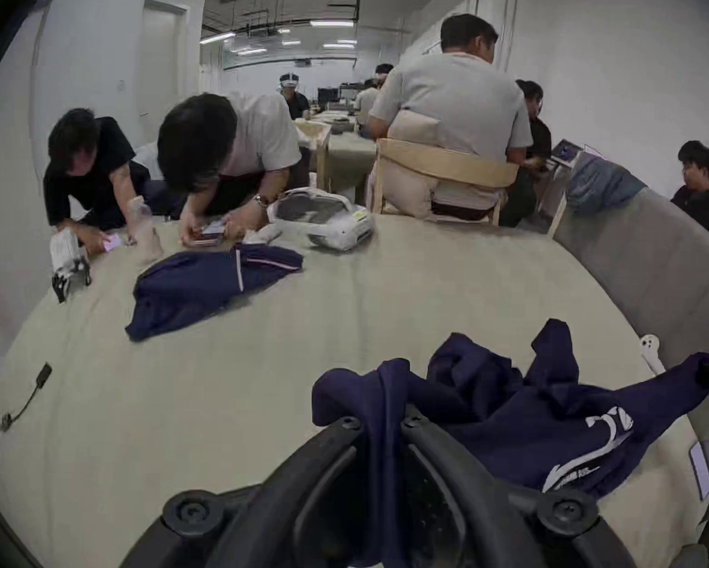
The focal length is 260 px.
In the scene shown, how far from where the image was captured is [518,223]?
154.3 cm

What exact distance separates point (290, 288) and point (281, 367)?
0.188 m

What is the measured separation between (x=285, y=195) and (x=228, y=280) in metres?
0.372

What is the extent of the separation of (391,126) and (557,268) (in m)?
0.727

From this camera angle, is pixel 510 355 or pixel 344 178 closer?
pixel 510 355

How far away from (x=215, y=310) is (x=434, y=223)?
0.689 meters

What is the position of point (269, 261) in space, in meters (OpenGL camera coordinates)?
(-0.182, 0.048, -0.534)

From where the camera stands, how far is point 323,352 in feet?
1.302

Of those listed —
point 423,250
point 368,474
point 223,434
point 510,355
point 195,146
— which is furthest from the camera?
point 423,250

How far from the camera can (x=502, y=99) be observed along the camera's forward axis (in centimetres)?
61.6

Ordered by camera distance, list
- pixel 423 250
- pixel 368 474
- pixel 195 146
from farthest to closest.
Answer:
pixel 423 250 > pixel 195 146 > pixel 368 474

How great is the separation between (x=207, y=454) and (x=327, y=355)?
0.764 ft

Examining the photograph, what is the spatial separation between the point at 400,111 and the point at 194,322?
0.849 meters

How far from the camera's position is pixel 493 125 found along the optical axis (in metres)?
0.661

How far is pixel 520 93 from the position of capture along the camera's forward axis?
61.0cm

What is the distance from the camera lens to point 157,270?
0.433 m

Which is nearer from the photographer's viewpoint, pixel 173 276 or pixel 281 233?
pixel 173 276

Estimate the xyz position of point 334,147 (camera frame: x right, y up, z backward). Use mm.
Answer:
(-157, 994, -1720)

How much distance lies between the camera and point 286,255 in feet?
1.822

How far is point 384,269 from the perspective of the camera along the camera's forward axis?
580 millimetres

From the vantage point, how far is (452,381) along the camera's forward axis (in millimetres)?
314

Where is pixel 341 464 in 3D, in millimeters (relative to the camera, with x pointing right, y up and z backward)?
(-5, -58, -71)
